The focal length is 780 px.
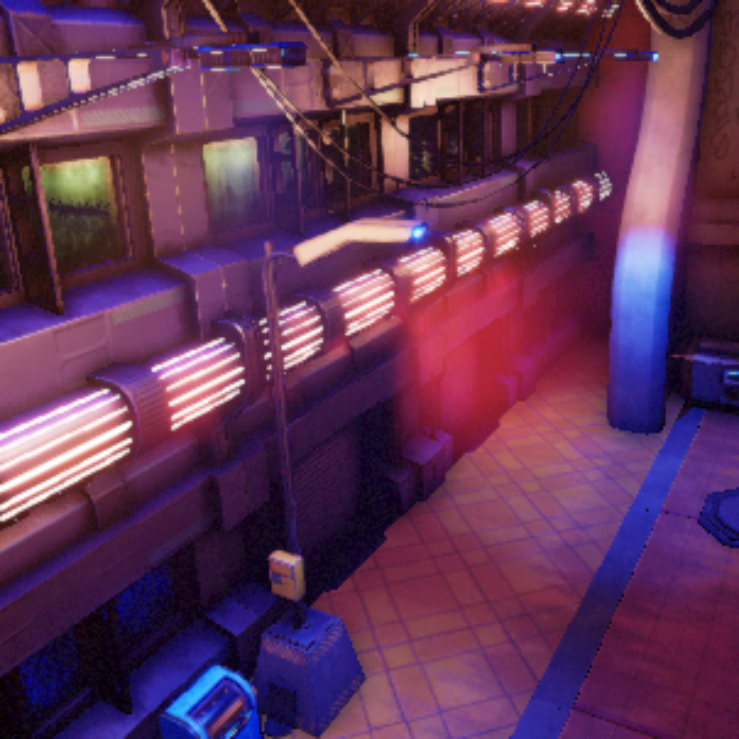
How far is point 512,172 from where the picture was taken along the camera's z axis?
643 inches

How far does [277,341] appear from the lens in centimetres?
858

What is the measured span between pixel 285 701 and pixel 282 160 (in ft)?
22.2

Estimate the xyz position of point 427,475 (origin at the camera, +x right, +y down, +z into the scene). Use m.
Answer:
(1.09, 1.88, 14.39)

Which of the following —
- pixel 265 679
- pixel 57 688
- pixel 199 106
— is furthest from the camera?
pixel 265 679

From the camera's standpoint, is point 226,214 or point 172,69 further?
point 226,214

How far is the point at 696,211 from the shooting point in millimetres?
17763

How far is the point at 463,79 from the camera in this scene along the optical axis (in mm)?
13616

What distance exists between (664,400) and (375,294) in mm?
8250

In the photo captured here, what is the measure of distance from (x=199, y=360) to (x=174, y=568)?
3.23 metres

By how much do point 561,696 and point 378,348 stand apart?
5.84m

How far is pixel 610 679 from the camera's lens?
10161 mm

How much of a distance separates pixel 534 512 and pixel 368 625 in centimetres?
399

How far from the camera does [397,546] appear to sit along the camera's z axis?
1319cm

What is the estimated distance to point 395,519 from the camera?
1390 cm

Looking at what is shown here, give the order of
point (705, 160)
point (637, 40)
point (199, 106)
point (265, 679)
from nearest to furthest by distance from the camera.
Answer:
point (199, 106) < point (265, 679) < point (705, 160) < point (637, 40)

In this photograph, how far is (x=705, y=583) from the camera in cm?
1178

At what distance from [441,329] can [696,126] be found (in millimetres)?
7080

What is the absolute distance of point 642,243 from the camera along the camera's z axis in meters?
15.4

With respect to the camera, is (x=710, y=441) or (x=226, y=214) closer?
(x=226, y=214)

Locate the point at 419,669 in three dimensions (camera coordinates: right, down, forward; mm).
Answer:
(694, 3893, 10561)

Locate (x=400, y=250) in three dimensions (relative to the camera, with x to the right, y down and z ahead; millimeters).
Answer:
(528, -1966, 12587)

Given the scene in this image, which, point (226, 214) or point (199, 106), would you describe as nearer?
point (199, 106)
